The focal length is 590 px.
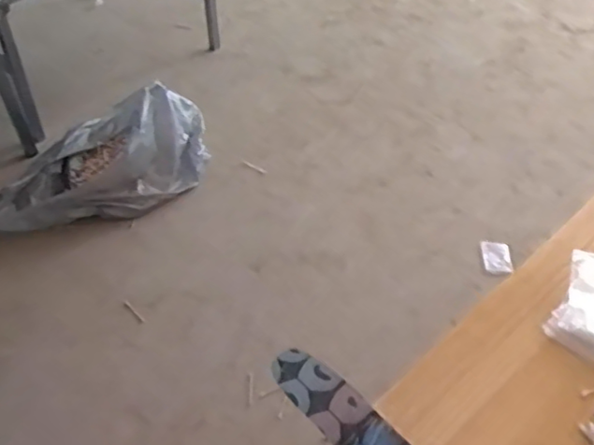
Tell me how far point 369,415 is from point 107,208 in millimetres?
1069

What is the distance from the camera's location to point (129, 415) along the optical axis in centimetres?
114.9

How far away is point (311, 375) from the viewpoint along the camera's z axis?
0.660 metres

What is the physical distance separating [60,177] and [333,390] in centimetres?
116.2

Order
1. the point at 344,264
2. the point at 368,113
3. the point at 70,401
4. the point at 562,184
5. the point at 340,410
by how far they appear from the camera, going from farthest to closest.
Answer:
1. the point at 368,113
2. the point at 562,184
3. the point at 344,264
4. the point at 70,401
5. the point at 340,410

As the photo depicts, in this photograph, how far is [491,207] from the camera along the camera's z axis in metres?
1.611

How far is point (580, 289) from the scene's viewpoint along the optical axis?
760mm

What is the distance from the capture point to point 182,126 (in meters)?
1.620

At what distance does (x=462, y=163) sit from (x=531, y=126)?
0.288 meters

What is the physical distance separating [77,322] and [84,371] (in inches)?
4.86

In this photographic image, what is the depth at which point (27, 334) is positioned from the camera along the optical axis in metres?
1.252

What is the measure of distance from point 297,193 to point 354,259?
0.896ft

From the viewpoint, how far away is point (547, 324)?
0.719 m

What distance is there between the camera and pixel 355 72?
2016 millimetres

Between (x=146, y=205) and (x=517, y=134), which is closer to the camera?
(x=146, y=205)

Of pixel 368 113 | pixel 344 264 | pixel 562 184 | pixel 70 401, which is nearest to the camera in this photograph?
pixel 70 401

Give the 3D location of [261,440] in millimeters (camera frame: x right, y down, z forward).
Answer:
(-69, 419, 1137)

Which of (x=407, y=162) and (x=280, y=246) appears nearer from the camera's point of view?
(x=280, y=246)

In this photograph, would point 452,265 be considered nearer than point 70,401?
No

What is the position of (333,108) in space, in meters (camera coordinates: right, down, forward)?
(0.116, -0.363, 1.901)

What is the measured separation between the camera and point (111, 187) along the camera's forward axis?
149.5cm

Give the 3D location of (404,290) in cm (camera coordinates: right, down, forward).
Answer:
(24.7, 15.6, 137.7)

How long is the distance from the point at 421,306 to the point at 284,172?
1.782 feet
